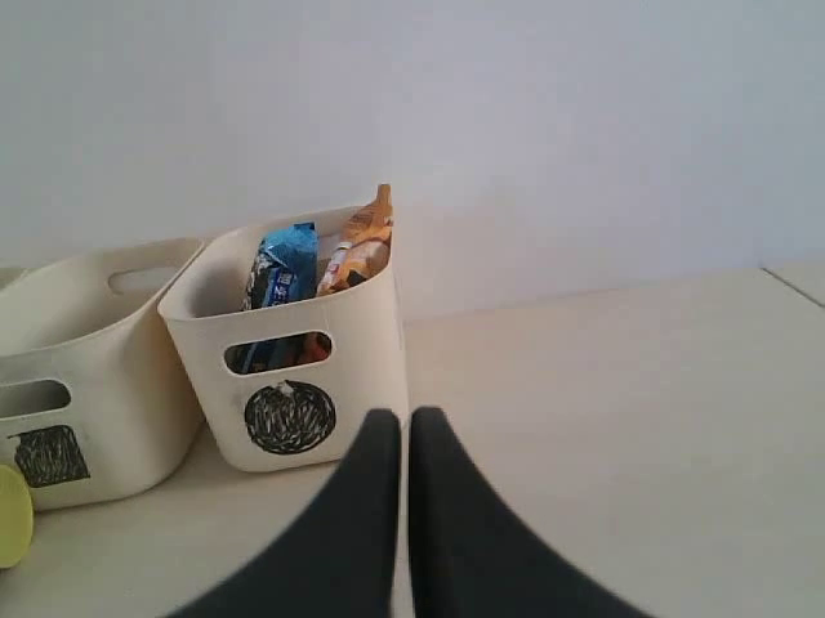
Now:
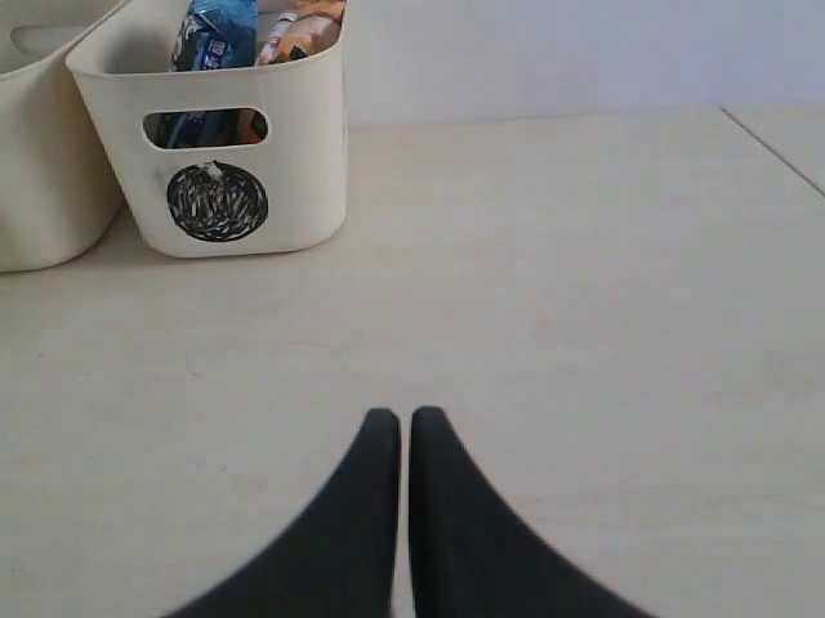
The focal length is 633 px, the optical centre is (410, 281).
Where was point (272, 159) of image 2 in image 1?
[337, 372]
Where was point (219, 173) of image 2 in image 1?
[291, 390]
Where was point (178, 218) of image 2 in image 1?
[255, 435]
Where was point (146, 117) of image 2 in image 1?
[226, 350]
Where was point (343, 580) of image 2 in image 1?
on the gripper
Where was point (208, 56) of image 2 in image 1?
[277, 286]
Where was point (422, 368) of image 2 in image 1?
hidden
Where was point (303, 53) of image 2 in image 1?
[358, 276]
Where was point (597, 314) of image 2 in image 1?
[672, 499]
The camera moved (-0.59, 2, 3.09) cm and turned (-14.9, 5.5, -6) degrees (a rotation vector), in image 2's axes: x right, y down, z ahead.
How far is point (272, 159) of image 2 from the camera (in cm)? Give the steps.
In image 1: (337, 372)
Lens distortion: small
Corrected for the turn = (337, 372) rotated by (14.9, -5.5, 6) degrees = (274, 195)
Disparity in y = 195 - 159 = 36 px
Pixels from centre = 195 - 281 = -86 px
Depth = (focal length · move down - pixels from centre · move ahead) / disparity = (633 · 2 - (-86) · 3.09) / 36 = (1266 - (-265.74)) / 36 = 1531.74 / 36 = 42.5 cm
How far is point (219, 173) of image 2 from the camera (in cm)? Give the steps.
In image 1: (291, 390)
Lens distortion: small
Corrected for the turn = (291, 390) rotated by (14.9, -5.5, 6) degrees = (225, 208)
Disparity in y = 208 - 173 = 35 px
Pixels from centre = 208 - 281 = -73 px
Depth = (focal length · move down - pixels from centre · move ahead) / disparity = (633 · 2 - (-73) · 3.09) / 35 = (1266 - (-225.57)) / 35 = 1491.57 / 35 = 42.6 cm
